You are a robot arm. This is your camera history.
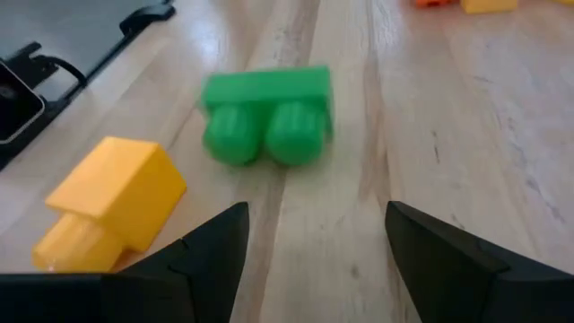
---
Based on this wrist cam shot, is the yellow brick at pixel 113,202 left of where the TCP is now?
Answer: yes
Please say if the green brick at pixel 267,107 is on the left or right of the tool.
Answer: left
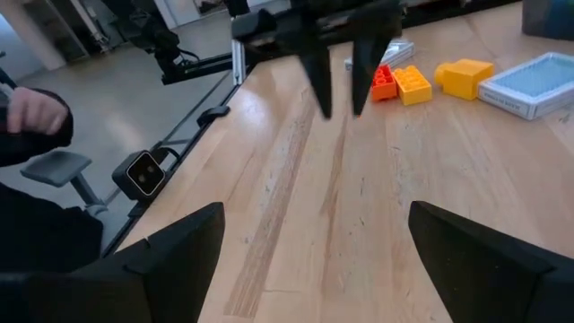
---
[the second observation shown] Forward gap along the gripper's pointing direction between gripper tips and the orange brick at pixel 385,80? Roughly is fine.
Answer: 29 cm
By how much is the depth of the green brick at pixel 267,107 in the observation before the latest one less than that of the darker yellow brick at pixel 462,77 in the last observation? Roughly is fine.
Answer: 19 cm
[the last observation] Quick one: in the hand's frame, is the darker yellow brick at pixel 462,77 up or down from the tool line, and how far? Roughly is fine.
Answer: up: 3 cm
